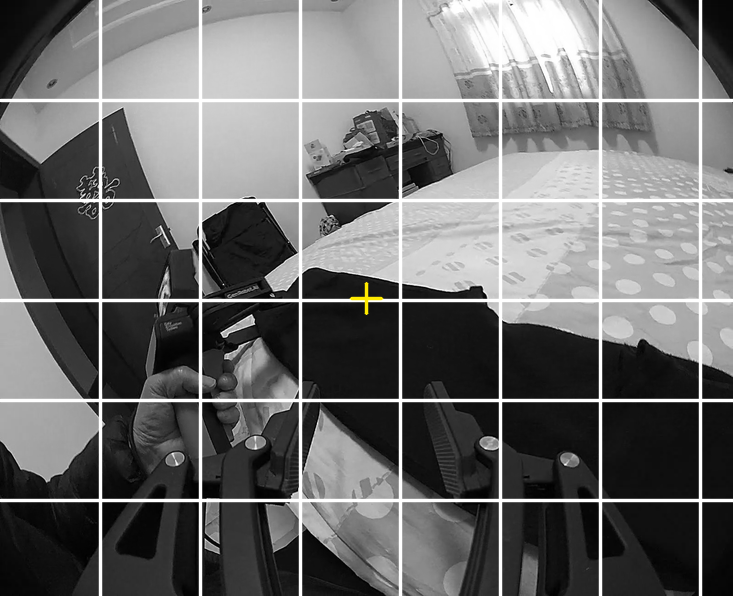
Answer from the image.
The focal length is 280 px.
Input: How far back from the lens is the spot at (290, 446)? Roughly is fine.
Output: about 3 inches
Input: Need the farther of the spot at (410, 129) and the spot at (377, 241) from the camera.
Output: the spot at (410, 129)
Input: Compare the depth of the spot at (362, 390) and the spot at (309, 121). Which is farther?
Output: the spot at (309, 121)
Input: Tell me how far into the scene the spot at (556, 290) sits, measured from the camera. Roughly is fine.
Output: about 9 inches
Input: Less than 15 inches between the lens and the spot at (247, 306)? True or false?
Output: true
